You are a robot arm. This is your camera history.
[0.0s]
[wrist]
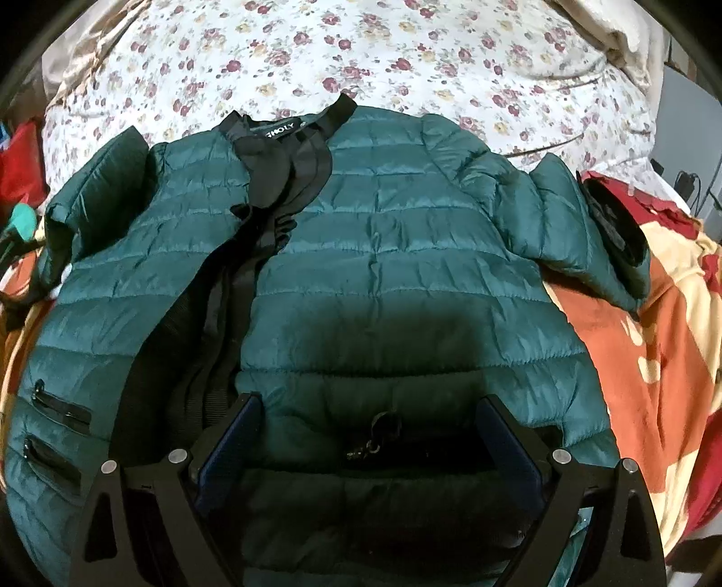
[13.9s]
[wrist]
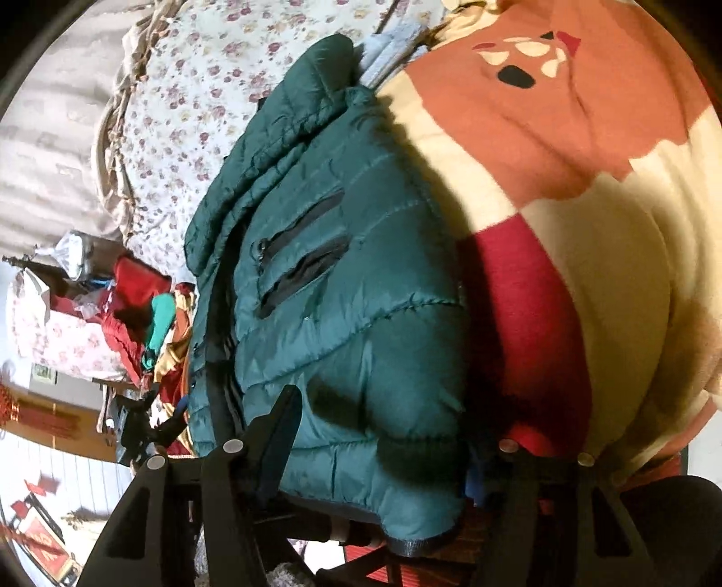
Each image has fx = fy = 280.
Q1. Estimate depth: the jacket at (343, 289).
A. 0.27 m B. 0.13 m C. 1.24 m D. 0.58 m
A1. B.

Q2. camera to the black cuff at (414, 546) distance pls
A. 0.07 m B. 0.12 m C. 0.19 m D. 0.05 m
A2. A.

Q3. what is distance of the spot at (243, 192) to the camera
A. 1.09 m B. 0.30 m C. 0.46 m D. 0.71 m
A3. B.

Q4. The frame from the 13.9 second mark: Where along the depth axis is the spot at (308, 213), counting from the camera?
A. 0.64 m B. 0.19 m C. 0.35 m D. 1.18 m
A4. B.

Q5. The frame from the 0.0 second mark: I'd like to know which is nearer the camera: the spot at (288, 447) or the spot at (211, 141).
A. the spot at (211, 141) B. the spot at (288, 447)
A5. B.

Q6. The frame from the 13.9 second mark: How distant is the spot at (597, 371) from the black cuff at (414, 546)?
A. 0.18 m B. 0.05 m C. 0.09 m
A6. C.

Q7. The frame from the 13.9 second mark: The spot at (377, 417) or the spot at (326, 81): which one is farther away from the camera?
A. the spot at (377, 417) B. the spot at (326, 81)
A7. B.

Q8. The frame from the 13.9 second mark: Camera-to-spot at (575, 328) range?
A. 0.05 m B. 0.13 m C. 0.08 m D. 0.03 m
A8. C.

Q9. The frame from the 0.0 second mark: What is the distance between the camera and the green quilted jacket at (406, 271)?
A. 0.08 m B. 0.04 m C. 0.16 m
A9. C.

